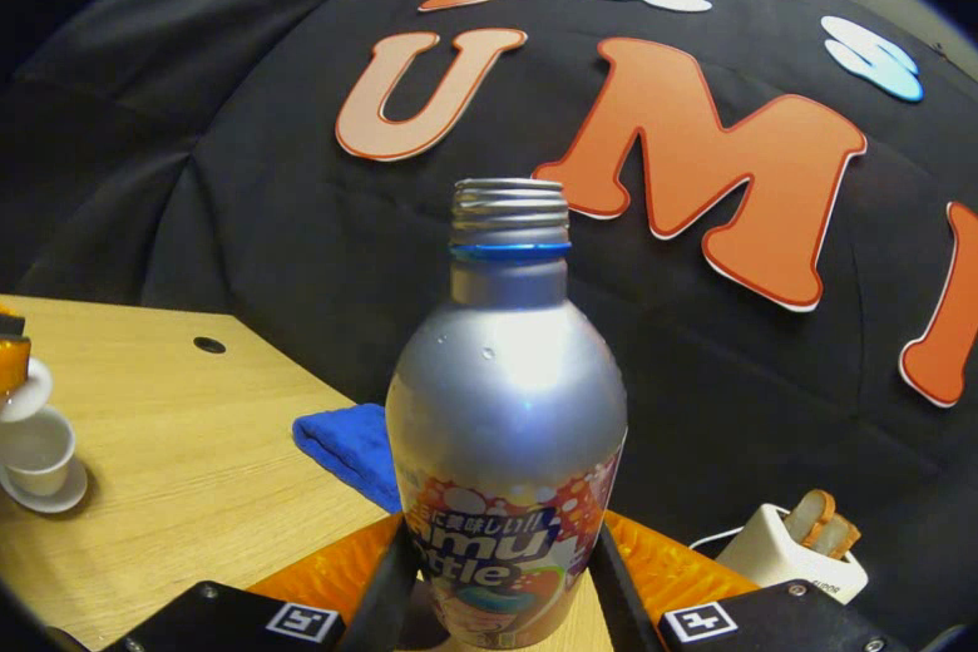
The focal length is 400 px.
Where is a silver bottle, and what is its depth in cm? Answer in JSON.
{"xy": [504, 404], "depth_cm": 8.2}
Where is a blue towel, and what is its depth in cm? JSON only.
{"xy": [337, 435], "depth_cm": 39.8}
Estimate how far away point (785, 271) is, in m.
0.352
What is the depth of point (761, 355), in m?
0.376
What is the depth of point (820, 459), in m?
0.355
